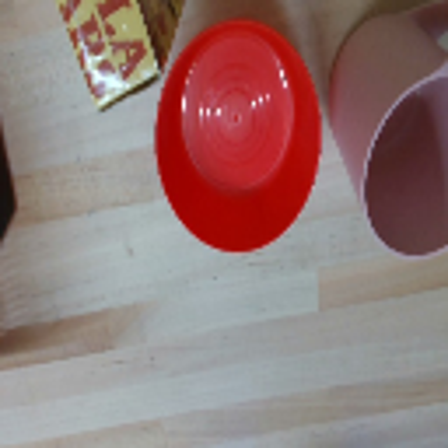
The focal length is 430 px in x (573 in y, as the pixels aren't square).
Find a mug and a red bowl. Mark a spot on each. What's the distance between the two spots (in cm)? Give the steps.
Mug: at (400, 120), depth: about 35.3 cm
Red bowl: at (260, 176), depth: about 35.6 cm
Difference across the image: about 11.8 cm
Depth difference = 35.6 - 35.3 = 0.3 cm
Total distance = sqrt(difference across the image^2 + depth difference^2) = sqrt(11.8^2 + 0.3^2) = 11.8 cm
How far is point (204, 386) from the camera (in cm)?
43.2
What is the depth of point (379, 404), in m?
0.443
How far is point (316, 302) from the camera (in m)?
0.400
